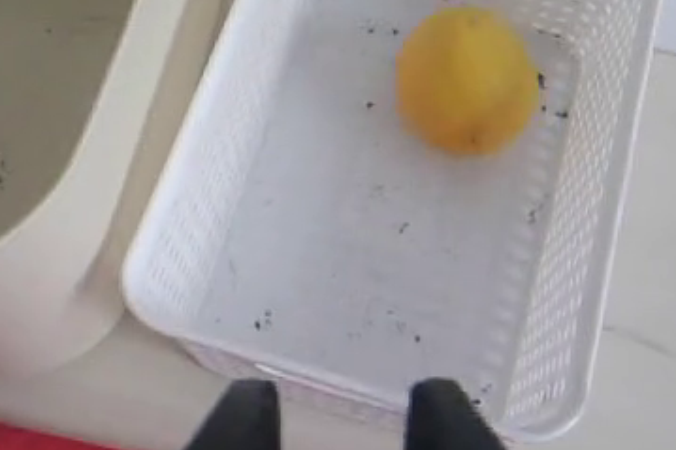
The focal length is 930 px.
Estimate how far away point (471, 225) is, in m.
0.386
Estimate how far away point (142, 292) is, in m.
0.289
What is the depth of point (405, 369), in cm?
36.2
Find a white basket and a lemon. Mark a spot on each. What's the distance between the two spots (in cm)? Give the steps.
White basket: at (319, 253), depth ≈ 38.0 cm
Lemon: at (466, 70), depth ≈ 35.4 cm
Difference in the image plane ≈ 9.1 cm
Depth difference = 38.0 − 35.4 = 2.6 cm
Straight-line distance = √(difference in the image plane² + depth difference²) = √(9.1² + 2.6²) = 9.5 cm
